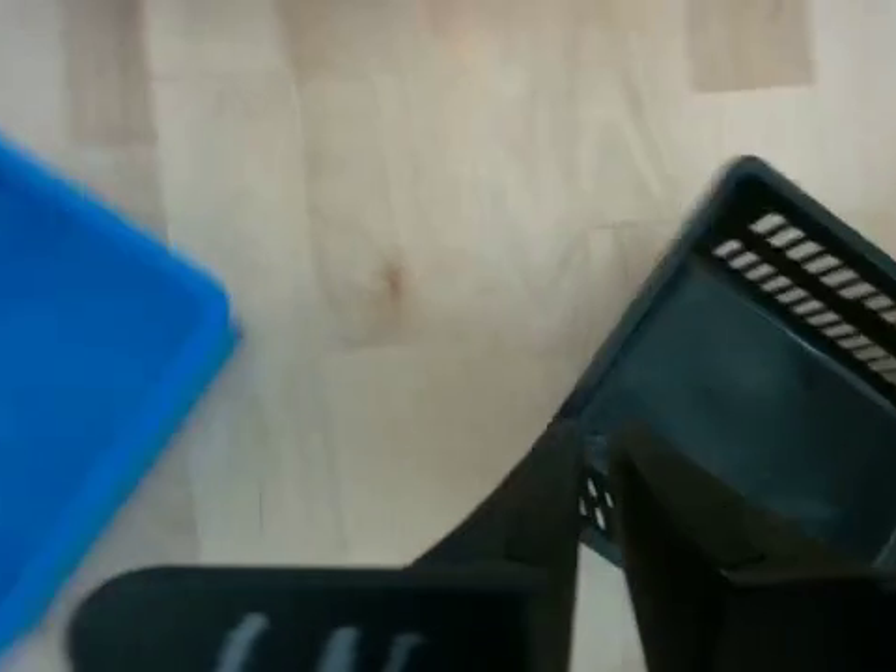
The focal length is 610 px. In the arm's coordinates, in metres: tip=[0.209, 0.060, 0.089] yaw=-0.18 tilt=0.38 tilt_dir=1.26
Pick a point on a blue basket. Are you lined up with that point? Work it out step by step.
Blue basket: pixel (86, 335)
Where the gripper would land: (551, 397)
Offset right in the image ≈ -0.151 m
Offset up in the image ≈ 0.019 m
Image right, in the arm's axes = (cos(yaw), sin(yaw)) = (cos(-0.18), sin(-0.18)) = (0.984, -0.179)
Image up, in the arm's axes = (-sin(yaw), cos(yaw)) = (0.179, 0.984)
Move = offset right × image right + offset up × image up = -0.151 × (0.984, -0.179) + 0.019 × (0.179, 0.984) = (-0.145, 0.046) m
Target = tip + move = (0.209, 0.060) + (-0.145, 0.046) = (0.064, 0.106) m
Distance to move = √((-0.145)² + 0.046²) = 0.152 m
Lined up (within 0.02 m)? 0.152 ≥ 0.02, so no
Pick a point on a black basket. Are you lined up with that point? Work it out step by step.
Black basket: pixel (799, 364)
Where the gripper would land: (551, 397)
Offset right in the image ≈ 0.089 m
Offset up in the image ≈ 0.011 m
Image right, in the arm's axes = (cos(yaw), sin(yaw)) = (cos(-0.18), sin(-0.18)) = (0.984, -0.179)
Image up, in the arm's axes = (-sin(yaw), cos(yaw)) = (0.179, 0.984)
Move = offset right × image right + offset up × image up = 0.089 × (0.984, -0.179) + 0.011 × (0.179, 0.984) = (0.090, -0.005) m
Target = tip + move = (0.209, 0.060) + (0.090, -0.005) = (0.299, 0.055) m
Distance to move = √(0.090² + (-0.005)²) = 0.090 m
Lined up (within 0.02 m)? 0.090 ≥ 0.02, so no
